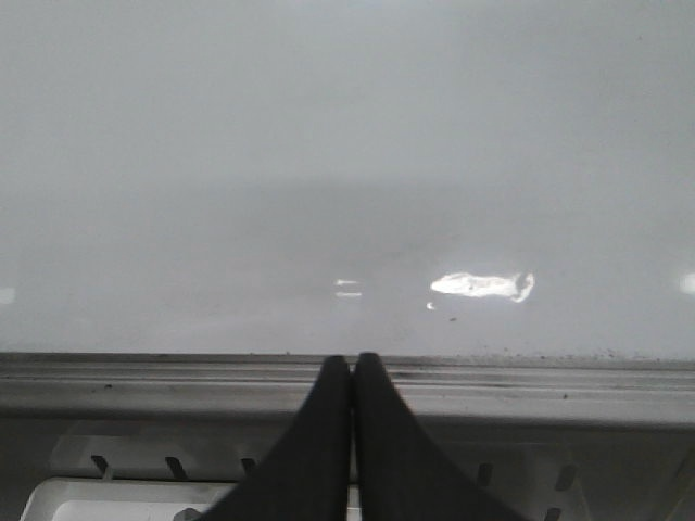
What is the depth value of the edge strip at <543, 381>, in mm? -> around 165 mm
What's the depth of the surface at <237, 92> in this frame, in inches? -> around 6.9 in
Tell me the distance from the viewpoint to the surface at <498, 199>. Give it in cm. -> around 16.8 cm
